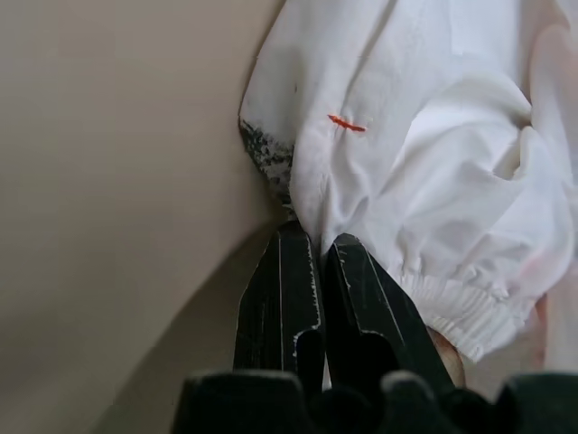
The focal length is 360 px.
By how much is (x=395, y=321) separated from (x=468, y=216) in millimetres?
63

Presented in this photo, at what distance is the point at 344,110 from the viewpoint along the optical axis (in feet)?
0.267

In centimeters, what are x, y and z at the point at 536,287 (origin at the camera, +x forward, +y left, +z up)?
(12.5, -8.9, -2.6)

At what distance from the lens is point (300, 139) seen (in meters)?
0.078

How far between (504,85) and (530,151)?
0.026 metres

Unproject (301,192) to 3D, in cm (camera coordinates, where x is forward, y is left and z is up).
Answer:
(7.9, -0.4, 0.5)

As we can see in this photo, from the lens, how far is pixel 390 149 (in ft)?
0.293

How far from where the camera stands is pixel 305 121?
7.8 centimetres

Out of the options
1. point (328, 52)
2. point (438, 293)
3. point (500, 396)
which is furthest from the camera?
point (438, 293)

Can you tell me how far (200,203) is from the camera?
0.087 m

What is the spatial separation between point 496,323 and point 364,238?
72 mm

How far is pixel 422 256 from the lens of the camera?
0.351 ft

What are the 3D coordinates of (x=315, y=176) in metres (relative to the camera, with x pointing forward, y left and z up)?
(0.080, -0.007, 0.008)

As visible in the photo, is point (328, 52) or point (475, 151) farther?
point (475, 151)

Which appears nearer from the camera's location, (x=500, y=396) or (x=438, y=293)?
(x=500, y=396)

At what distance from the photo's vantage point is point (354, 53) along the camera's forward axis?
79 millimetres

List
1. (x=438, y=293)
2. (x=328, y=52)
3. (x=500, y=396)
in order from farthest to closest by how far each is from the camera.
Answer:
(x=438, y=293) > (x=328, y=52) > (x=500, y=396)

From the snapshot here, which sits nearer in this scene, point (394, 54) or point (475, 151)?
point (394, 54)

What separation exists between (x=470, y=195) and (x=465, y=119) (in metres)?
0.025

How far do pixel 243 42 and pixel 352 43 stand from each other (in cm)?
2.8

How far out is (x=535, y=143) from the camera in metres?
0.132

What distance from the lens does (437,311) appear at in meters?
0.116
